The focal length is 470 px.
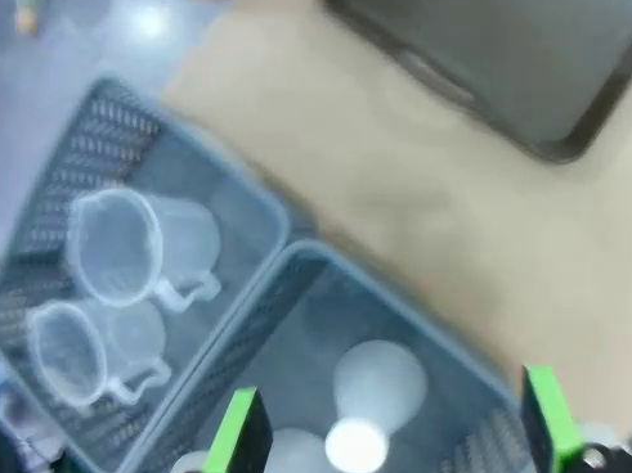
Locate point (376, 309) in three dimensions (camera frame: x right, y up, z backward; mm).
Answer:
(54, -65, -414)

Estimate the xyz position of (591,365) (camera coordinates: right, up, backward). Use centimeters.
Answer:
(25.4, -11.8, -36.8)

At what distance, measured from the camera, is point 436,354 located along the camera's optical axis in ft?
1.31

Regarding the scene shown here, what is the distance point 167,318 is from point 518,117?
39.4 cm

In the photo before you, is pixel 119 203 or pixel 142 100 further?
pixel 119 203

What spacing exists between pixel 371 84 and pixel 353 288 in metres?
0.19

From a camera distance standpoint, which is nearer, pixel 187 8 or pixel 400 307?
pixel 400 307

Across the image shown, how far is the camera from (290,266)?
0.32 m

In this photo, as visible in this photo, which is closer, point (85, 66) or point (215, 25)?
point (215, 25)

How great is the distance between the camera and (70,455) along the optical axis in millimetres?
1500

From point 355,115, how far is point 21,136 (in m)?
1.88

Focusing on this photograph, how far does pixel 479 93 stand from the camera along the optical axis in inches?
15.35

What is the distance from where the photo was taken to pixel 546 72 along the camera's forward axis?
37.3 cm

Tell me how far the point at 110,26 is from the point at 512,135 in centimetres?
170.4

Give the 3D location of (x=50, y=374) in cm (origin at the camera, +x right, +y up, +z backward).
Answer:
(-25.4, -12.7, -38.2)

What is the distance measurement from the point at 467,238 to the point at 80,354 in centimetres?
38.8

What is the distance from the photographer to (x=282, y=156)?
44.1 centimetres

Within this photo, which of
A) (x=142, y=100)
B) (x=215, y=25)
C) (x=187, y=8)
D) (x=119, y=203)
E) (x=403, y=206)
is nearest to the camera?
(x=142, y=100)

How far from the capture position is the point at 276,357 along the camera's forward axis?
0.44 metres

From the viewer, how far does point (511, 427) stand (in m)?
0.33

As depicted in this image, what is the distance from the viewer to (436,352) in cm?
40.0

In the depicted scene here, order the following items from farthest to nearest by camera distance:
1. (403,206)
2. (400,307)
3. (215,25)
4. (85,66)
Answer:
(85,66) → (215,25) → (403,206) → (400,307)

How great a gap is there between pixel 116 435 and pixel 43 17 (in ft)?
6.59
